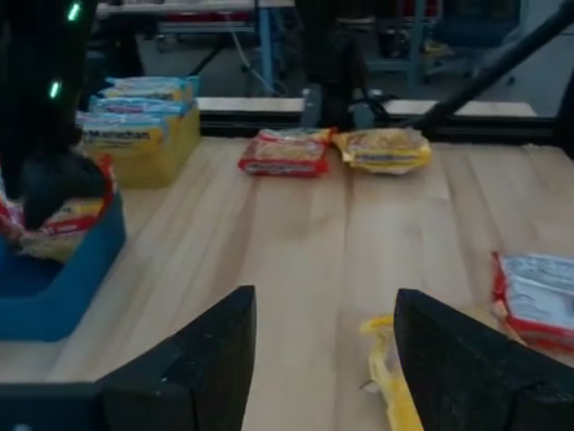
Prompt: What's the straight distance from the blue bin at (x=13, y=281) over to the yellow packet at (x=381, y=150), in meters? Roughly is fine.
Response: Close to 0.48 meters.

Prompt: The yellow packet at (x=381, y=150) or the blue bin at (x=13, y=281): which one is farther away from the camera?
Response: That would be the yellow packet.

